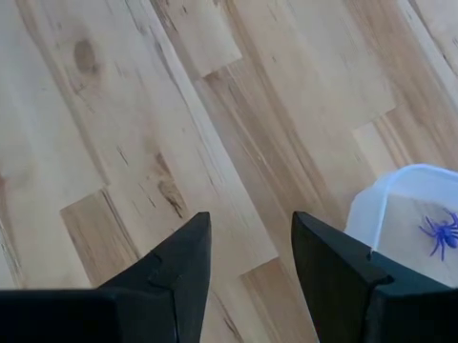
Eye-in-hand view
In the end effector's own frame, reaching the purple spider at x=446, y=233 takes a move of 0.142 m right, 0.061 m down and 0.090 m forward.
